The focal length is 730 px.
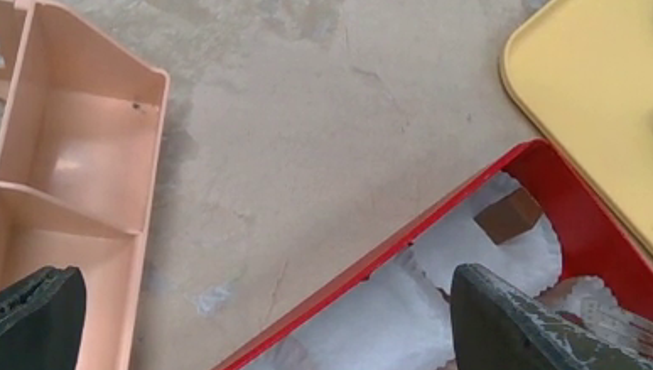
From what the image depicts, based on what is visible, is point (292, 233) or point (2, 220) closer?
point (2, 220)

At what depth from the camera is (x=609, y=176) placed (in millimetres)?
458

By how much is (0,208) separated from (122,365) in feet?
0.27

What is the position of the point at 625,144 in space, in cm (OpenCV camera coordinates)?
(19.1, -2.6, 46.9)

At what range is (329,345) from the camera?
1.215 feet

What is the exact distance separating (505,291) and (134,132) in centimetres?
29.4

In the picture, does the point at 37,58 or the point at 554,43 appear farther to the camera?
the point at 554,43

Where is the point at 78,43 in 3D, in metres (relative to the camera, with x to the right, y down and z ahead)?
(-0.115, -0.065, 0.329)

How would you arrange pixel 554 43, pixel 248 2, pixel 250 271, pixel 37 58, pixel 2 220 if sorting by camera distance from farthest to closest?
1. pixel 554 43
2. pixel 248 2
3. pixel 250 271
4. pixel 37 58
5. pixel 2 220

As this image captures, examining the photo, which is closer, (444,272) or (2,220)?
(2,220)

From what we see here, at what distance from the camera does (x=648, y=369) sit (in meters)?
0.09

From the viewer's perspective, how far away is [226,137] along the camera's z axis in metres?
0.40

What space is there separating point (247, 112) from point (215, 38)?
4.9 cm

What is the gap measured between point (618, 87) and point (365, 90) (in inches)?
7.01

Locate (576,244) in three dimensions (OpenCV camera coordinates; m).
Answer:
(0.139, 0.033, 0.410)

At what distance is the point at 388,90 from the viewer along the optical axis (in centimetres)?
43.5

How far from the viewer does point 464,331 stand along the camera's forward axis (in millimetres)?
137

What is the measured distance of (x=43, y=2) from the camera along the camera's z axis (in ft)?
0.97

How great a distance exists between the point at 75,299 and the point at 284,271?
0.810ft

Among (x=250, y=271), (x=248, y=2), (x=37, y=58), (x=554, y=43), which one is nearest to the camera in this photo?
(x=37, y=58)

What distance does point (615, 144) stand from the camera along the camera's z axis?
1.533 feet

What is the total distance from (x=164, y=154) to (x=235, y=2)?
0.10 meters

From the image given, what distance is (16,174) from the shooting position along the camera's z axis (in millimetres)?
319
